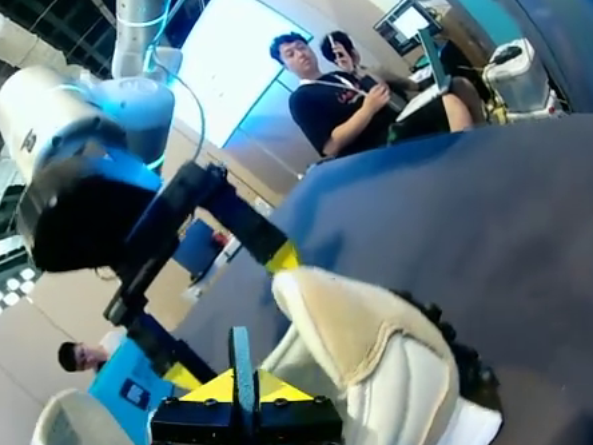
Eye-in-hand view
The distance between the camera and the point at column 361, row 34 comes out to 202cm.
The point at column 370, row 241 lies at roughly 33cm from the camera.
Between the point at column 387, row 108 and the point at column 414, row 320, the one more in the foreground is the point at column 414, row 320.
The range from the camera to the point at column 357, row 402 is 7cm.
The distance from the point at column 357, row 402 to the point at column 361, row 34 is 265cm.
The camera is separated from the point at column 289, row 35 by 122cm.
